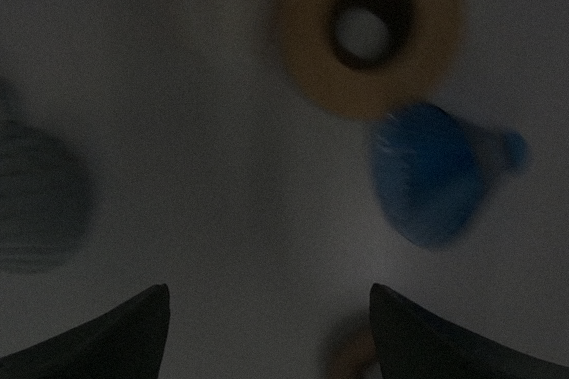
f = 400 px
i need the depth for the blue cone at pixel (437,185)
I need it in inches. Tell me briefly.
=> Roughly 11.0 in from the viewpoint.
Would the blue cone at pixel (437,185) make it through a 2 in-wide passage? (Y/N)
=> N.
